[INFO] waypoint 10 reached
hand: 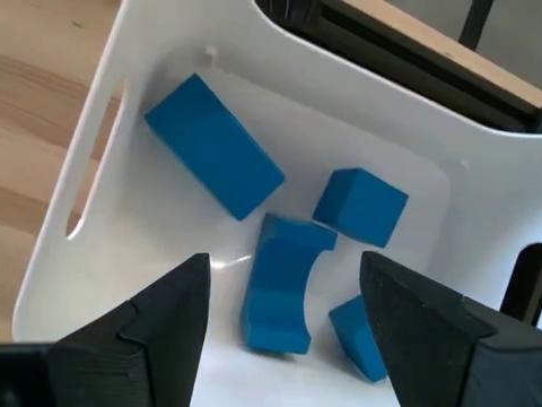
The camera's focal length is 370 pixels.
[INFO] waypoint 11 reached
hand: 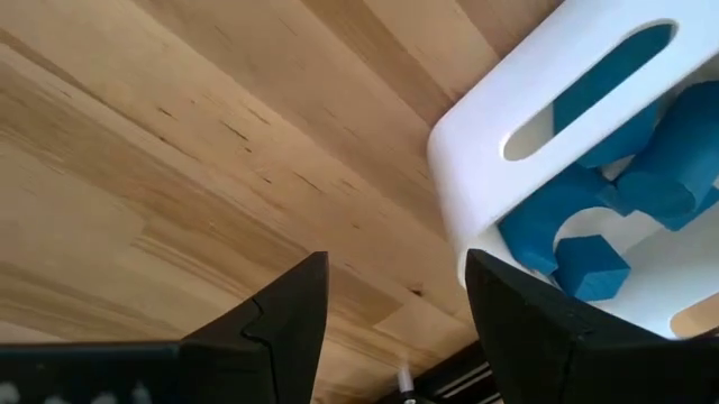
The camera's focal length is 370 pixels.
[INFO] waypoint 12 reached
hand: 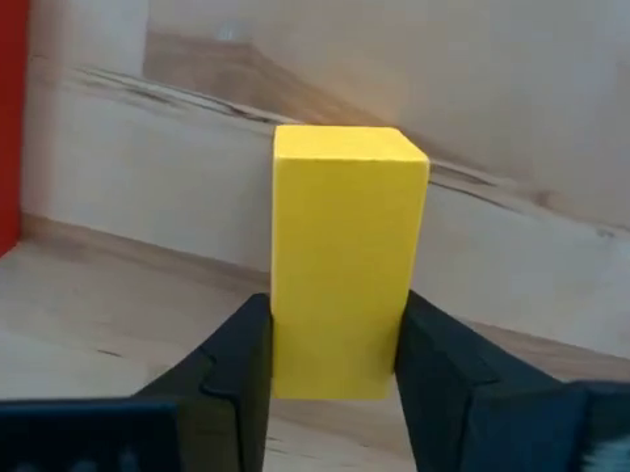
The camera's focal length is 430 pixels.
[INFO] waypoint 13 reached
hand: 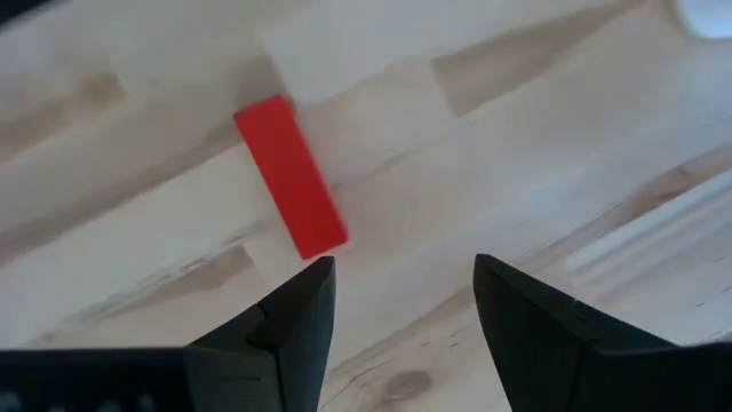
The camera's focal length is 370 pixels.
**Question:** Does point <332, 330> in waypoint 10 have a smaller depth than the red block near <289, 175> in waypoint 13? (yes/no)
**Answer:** No

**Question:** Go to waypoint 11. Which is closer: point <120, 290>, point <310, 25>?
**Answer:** Point <310, 25>

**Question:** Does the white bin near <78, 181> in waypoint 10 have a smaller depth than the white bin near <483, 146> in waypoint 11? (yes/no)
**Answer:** Yes

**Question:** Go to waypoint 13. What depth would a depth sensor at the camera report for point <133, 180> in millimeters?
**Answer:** About 181mm

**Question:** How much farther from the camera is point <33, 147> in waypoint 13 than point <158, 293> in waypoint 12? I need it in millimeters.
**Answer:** 53mm

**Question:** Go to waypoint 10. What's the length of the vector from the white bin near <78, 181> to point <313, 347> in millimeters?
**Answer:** About 150mm

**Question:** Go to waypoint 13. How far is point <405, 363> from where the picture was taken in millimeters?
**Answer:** About 200mm

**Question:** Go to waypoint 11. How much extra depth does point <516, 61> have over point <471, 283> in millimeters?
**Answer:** About 57mm

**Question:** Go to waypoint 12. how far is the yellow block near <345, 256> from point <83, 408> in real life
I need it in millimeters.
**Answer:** About 60mm

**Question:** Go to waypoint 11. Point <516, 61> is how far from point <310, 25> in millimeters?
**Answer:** About 89mm

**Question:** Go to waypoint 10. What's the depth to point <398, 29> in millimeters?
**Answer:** About 210mm

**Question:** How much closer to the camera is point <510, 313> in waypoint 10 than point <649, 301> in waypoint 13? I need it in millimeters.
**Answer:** 33mm

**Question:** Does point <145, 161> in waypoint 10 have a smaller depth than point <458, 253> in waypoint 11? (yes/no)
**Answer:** No

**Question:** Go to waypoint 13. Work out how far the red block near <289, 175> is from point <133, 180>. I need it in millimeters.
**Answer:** About 80mm

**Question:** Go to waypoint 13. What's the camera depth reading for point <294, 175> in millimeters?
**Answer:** About 173mm

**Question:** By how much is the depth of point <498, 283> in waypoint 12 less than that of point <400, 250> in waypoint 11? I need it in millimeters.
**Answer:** 114mm

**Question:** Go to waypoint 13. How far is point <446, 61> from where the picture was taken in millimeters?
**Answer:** About 186mm

